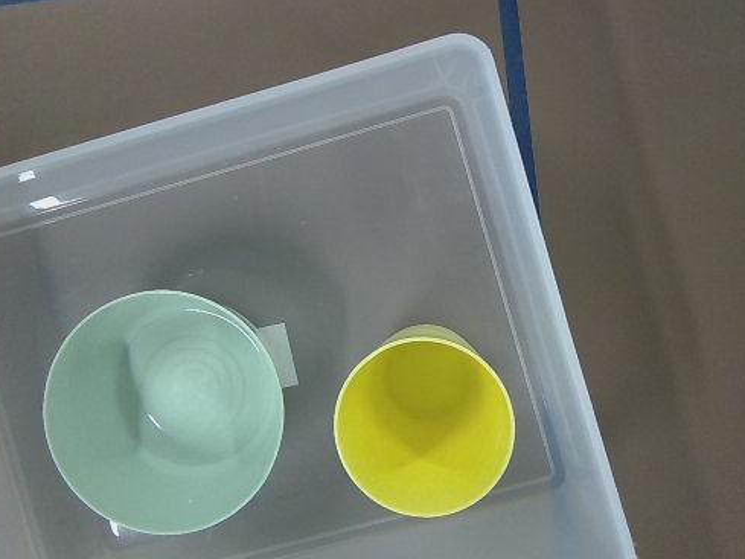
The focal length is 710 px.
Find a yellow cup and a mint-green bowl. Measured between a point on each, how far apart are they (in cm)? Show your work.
Yellow cup: pixel (424, 415), depth ≈ 37.4 cm
Mint-green bowl: pixel (163, 405), depth ≈ 38.6 cm
Gap in the image plane ≈ 14.1 cm
Depth gap = 38.6 − 37.4 = 1.2 cm
Straight-line distance = √(gap in the image plane² + depth gap²) = √(14.1² + 1.2²) = 14.2 cm
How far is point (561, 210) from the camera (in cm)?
38.0
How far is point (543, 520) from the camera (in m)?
0.380
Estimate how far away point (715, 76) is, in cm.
37.6
